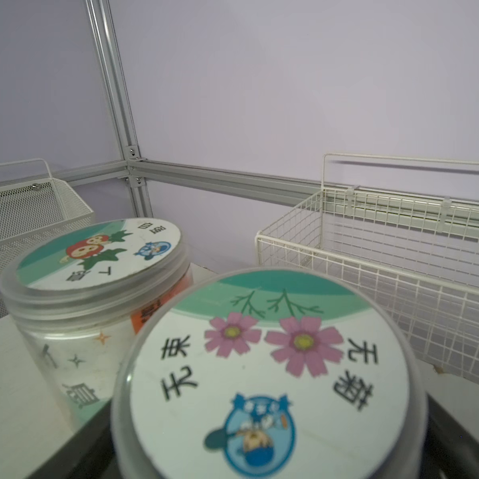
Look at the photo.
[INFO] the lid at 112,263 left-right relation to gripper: left
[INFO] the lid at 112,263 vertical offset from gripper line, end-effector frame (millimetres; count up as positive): 20
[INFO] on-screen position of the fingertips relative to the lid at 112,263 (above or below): below
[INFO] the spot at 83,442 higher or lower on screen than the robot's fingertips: lower
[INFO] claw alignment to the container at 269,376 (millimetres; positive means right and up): [0, 28]
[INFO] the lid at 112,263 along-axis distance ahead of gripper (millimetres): 43
